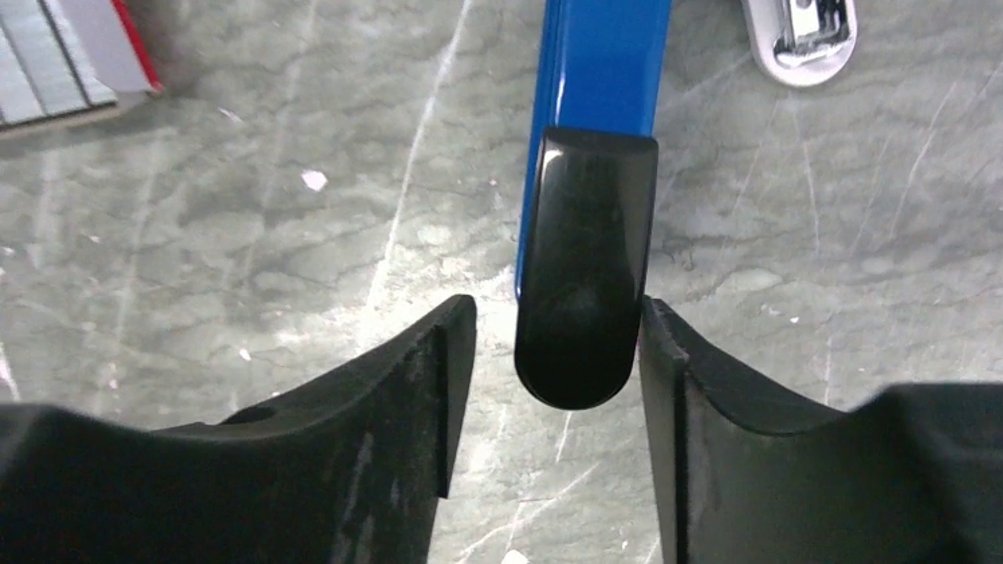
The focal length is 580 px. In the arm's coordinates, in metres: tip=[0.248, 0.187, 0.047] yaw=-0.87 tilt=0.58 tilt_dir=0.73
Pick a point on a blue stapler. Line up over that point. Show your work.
Blue stapler: pixel (594, 152)
Spot straight below the gripper: (556, 312)
Offset right in the image ≈ 0.009 m
Offset up in the image ≈ 0.043 m
Image right, in the arm's axes = (cos(yaw), sin(yaw)) = (cos(-0.87), sin(-0.87)) = (0.645, -0.764)
Image up, in the arm's axes = (-sin(yaw), cos(yaw)) = (0.764, 0.645)
Move = offset right × image right + offset up × image up = 0.009 × (0.645, -0.764) + 0.043 × (0.764, 0.645) = (0.039, 0.021) m
Target = tip + move = (0.248, 0.187) + (0.039, 0.021) = (0.287, 0.208) m
Length of the move = √(0.039² + 0.021²) = 0.044 m
Lined up to begin with (within 0.02 m)? 0.044 ≥ 0.02, so no
